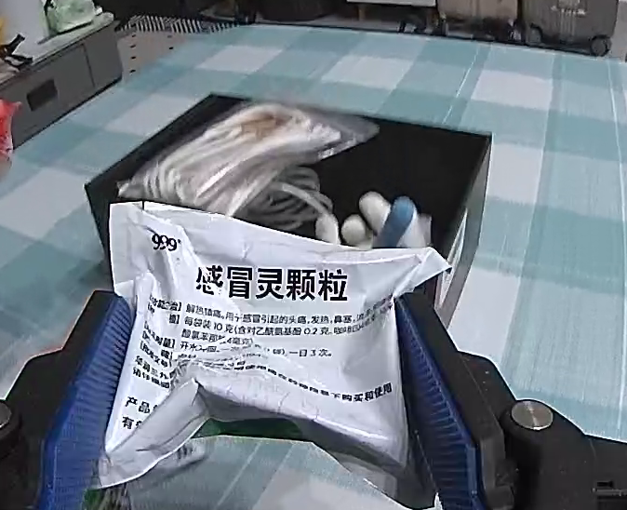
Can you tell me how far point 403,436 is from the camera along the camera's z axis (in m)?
0.10

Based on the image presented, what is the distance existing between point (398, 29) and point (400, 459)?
2023 millimetres

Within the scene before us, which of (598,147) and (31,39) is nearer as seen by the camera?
(598,147)

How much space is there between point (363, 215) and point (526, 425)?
0.639 ft

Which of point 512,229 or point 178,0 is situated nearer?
point 512,229

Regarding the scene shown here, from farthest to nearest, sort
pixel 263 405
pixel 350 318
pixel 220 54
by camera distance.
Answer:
pixel 220 54, pixel 350 318, pixel 263 405

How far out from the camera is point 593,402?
237mm

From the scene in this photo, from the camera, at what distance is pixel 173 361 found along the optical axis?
10.8 centimetres

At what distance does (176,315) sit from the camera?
0.383ft

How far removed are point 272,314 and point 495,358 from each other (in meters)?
0.18

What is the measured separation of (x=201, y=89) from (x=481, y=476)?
0.52 m

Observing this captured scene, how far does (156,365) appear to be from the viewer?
0.349 ft

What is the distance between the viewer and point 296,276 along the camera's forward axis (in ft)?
0.42

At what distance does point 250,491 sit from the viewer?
8.58 inches

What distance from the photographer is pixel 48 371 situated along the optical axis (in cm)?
8.3

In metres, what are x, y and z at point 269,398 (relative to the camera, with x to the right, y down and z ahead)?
(-0.008, 0.027, 0.104)

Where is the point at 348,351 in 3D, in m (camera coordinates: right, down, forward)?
(0.007, 0.020, 0.118)

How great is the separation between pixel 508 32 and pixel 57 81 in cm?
146.5

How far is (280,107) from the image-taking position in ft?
1.00

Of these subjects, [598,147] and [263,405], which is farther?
[598,147]

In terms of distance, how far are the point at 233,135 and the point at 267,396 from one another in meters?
0.20

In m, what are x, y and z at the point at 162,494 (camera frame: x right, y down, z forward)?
(-0.059, 0.101, 0.217)

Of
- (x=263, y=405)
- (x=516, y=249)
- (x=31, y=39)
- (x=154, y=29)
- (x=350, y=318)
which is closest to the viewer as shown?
(x=263, y=405)
